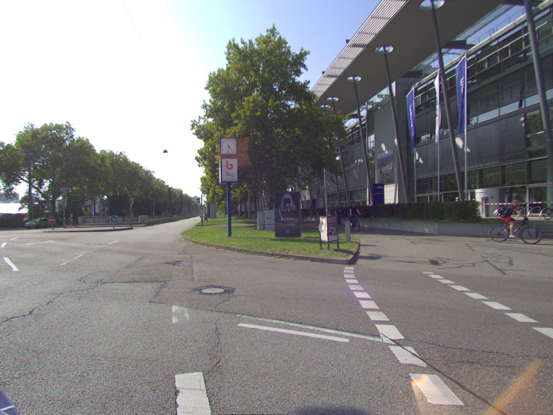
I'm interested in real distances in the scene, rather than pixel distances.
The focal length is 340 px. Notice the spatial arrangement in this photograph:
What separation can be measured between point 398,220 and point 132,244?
17.3 m

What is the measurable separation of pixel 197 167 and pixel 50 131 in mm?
41111

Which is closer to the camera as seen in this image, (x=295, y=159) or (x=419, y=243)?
(x=419, y=243)

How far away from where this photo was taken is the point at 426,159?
141 ft

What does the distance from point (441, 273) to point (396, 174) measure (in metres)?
40.0

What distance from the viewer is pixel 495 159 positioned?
3261 centimetres

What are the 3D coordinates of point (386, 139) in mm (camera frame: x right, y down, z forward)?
(15004, -9101, 48374)

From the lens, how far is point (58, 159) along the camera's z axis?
53.6 metres

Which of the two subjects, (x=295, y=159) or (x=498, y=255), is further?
(x=295, y=159)

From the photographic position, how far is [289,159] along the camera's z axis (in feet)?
93.5

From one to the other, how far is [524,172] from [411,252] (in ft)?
107

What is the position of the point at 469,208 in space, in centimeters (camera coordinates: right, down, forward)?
(1047, 2, 1953)

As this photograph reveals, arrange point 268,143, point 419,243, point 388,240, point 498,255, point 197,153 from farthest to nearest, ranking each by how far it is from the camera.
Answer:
point 197,153, point 268,143, point 388,240, point 419,243, point 498,255

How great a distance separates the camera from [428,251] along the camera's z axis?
12890mm

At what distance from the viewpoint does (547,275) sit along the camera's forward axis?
8.67 meters

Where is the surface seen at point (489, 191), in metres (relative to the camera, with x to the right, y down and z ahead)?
(19.19, -1.39, 32.65)

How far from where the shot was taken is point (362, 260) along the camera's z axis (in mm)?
11483

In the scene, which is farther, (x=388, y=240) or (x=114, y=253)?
(x=388, y=240)

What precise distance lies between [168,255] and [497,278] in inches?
396

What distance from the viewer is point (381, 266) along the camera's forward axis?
10435 mm

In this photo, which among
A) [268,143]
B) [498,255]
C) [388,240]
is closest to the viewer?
[498,255]

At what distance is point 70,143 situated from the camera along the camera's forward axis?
58.5 metres

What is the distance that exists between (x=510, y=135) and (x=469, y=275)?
27941 mm
